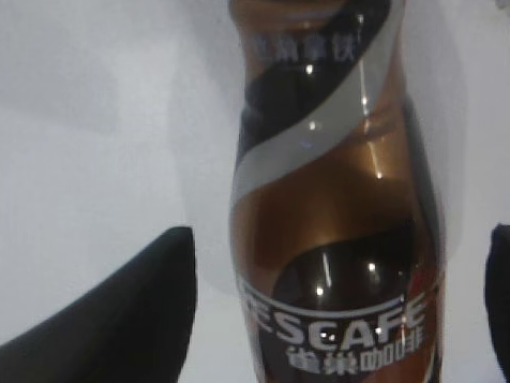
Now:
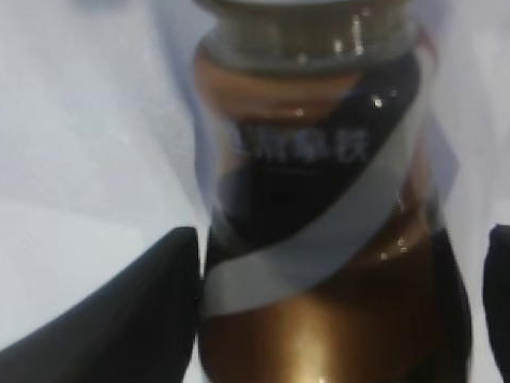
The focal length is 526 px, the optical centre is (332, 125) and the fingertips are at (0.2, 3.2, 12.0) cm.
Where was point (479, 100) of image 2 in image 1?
[447, 46]
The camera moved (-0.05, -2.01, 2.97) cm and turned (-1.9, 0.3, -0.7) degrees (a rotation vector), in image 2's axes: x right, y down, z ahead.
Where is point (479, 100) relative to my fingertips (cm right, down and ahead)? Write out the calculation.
In image 1: (447, 46)
Lens distortion: small
Without the rotation = (447, 46) rotated by (1.9, -0.3, 0.7) degrees = (446, 30)
Parallax in y = 30 - 100 = -70 px
Pixels from centre = 30 - 125 = -95 px
Depth = (focal length * move down - pixels from centre * move ahead) / parallax = (526 * (-2.01) - (-95) * 2.97) / (-70) = (-1057.26 - (-282.15)) / (-70) = -775.11 / (-70) = 11.1 cm
Right of the camera = (x - centre x) * depth / focal length = (479 - 332) * 11.1 / 526 = 3.1 cm
Down from the camera = (y - centre y) * depth / focal length = (100 - 125) * 11.1 / 526 = -0.5 cm
Offset = (right, down, depth) - fingertips = (3.1, -0.5, 11.1) - (0.2, 3.2, 12.0) = (2.9, -3.7, -0.9) cm
If I closed now, would that point be between the fingertips? no
